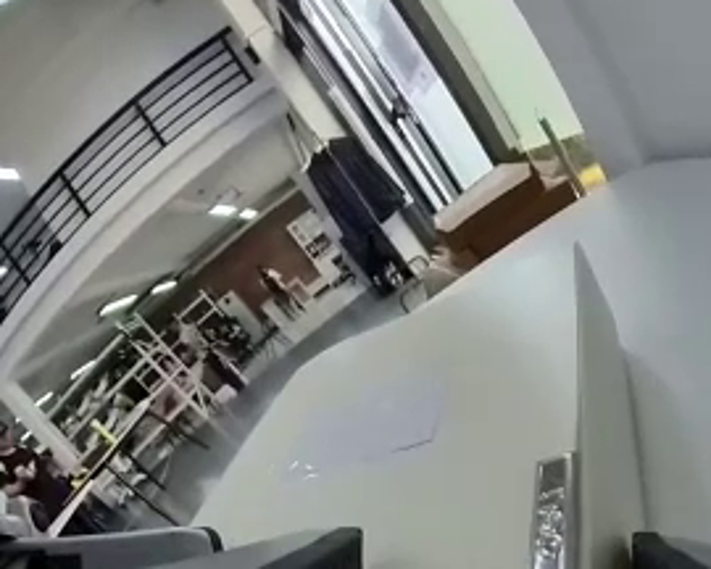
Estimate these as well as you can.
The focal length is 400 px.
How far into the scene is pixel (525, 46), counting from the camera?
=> Maybe 1.00 metres.
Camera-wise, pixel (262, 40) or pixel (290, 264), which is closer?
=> That's pixel (262, 40).
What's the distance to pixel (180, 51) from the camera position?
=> That's 4.56 metres.
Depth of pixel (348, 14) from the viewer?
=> Estimated at 2.00 metres.
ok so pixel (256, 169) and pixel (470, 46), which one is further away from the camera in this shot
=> Pixel (256, 169), by depth.
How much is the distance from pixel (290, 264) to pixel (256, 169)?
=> They're about 1.31 metres apart.
